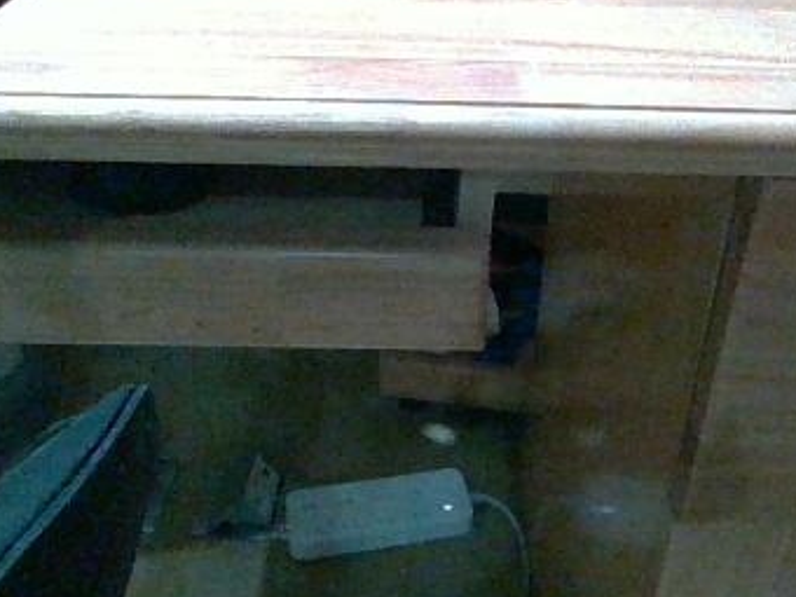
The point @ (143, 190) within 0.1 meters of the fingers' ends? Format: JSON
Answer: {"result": false}
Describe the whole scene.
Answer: The view shows the edge of a wooden desk and the dim space under it, with a pull-out tray or drawer below the top. A pale power strip with a cord sits lower down, and a dark object with a flat side is at the lower left. The desktop is very bright while the area underneath is dark and grainy.
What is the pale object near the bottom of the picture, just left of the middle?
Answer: It looks like a white power strip with a small light on it.
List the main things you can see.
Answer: Wooden desk, pull-out tray or drawer, power strip, cord, dark flat-sided object
